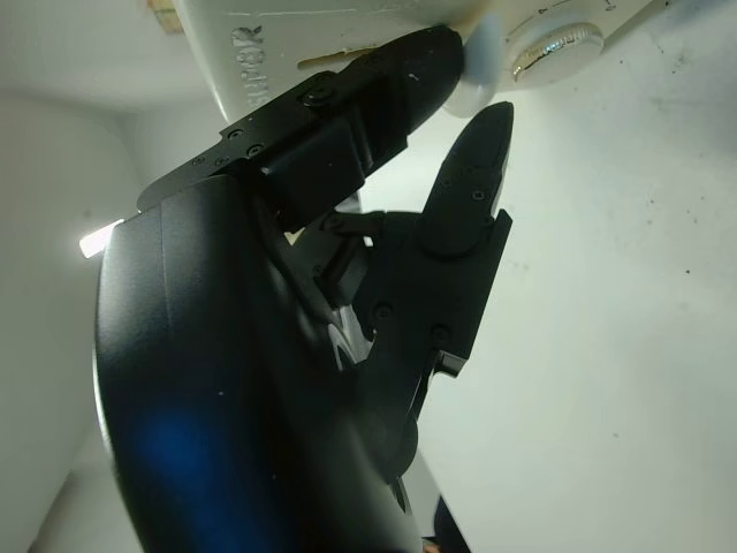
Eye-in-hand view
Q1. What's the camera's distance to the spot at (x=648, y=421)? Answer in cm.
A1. 18.6 centimetres

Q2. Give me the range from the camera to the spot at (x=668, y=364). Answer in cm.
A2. 16.9 centimetres

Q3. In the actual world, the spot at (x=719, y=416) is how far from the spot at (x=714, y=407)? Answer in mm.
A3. 4 millimetres

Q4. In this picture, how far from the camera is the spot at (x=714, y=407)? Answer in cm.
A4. 15.3 centimetres

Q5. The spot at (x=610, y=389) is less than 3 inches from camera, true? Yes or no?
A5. no

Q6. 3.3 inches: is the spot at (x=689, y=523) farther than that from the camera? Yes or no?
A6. yes

